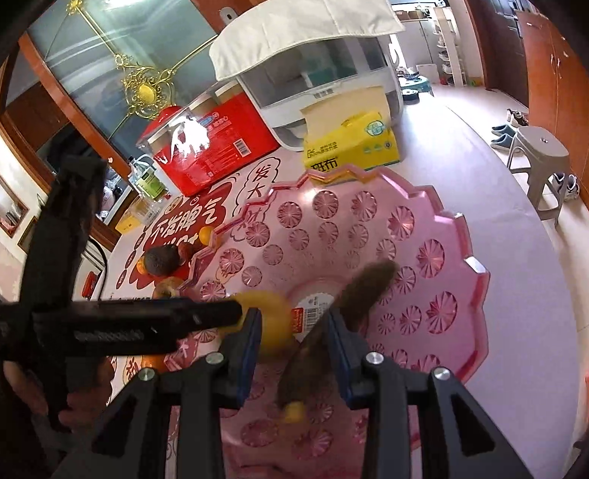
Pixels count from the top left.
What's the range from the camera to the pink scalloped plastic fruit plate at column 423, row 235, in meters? 0.164
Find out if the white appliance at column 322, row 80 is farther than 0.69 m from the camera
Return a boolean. false
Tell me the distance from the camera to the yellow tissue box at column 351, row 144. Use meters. 0.284
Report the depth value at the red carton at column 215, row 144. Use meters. 0.460
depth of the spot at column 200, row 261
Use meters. 0.245
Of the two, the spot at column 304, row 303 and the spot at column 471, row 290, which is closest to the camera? spot at column 471, row 290
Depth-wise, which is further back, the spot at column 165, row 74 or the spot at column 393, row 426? spot at column 165, row 74
